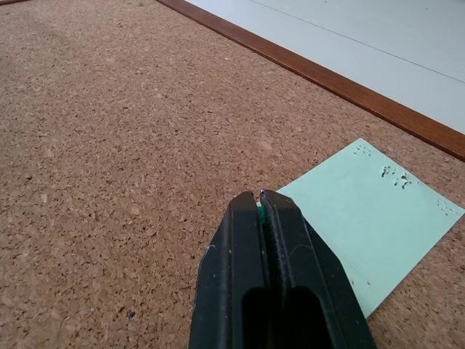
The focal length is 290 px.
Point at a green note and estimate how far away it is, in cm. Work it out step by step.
Location: (380, 218)
Endpoints: (337, 152), (415, 264)
Size in the image = √((415 - 337)² + (264 - 152)²) = 136 px
Real size ≈ 5.3 cm
Distance = focal length · real size / size in the image = 290 · 5.3 / 136 = 11.3 cm
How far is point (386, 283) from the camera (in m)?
0.090
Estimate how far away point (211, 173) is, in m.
0.118
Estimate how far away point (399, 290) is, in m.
0.089
